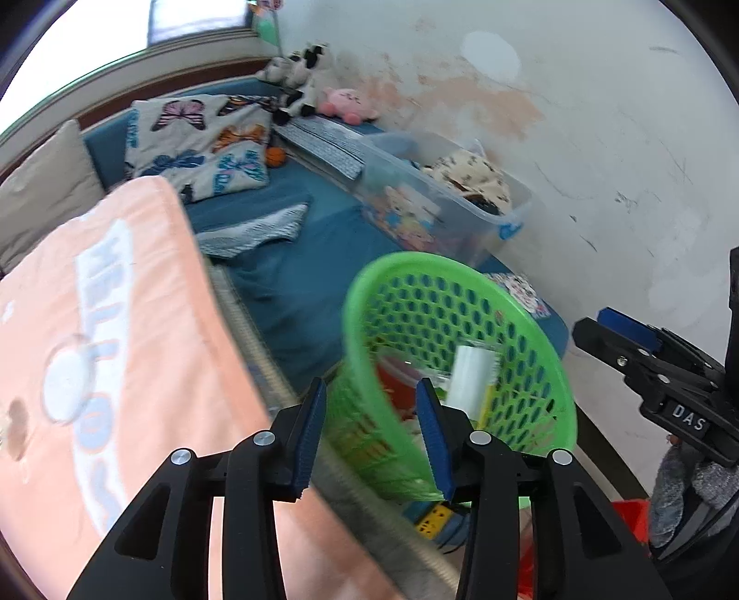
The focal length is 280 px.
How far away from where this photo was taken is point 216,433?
166mm

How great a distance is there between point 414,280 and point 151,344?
11.12 inches

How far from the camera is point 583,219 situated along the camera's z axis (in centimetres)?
57.8

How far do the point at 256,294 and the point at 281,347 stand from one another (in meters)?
0.147

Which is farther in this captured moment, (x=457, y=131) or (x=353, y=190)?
(x=353, y=190)

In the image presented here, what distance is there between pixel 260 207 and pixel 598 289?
104.7 centimetres

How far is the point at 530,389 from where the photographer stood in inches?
11.81

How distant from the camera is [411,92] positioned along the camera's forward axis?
0.746 metres

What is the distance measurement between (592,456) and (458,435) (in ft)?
4.310

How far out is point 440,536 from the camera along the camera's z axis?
0.386 metres

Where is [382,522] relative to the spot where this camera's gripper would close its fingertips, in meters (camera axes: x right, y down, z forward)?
(0.009, 0.109, 0.027)

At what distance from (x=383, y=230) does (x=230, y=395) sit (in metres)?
0.693

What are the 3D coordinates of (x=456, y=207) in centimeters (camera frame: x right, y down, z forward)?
(18.7, -22.9, 56.2)

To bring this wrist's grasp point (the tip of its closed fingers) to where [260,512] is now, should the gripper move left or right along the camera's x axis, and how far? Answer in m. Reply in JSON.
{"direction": "left", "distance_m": 0.024}

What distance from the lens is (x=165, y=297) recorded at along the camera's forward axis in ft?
0.723

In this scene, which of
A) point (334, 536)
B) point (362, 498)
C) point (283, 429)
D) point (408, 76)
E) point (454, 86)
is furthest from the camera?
point (408, 76)

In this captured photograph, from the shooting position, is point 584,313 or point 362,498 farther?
point 584,313

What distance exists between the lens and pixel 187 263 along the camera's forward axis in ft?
0.820

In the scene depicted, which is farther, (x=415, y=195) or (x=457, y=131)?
(x=457, y=131)

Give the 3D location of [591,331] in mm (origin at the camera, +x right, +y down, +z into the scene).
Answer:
(127, 10, 127)

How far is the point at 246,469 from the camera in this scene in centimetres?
6.0

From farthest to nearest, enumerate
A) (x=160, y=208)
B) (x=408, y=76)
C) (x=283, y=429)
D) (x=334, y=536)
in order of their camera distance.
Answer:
1. (x=408, y=76)
2. (x=160, y=208)
3. (x=334, y=536)
4. (x=283, y=429)

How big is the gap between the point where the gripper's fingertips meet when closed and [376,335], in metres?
0.229

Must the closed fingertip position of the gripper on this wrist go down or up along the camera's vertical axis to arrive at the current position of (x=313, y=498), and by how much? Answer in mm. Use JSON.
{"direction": "down", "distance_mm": 85}

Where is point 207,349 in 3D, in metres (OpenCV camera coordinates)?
(-0.130, 0.028, 0.200)

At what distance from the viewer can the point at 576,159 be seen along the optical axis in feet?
1.670

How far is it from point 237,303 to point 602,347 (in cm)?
28.9
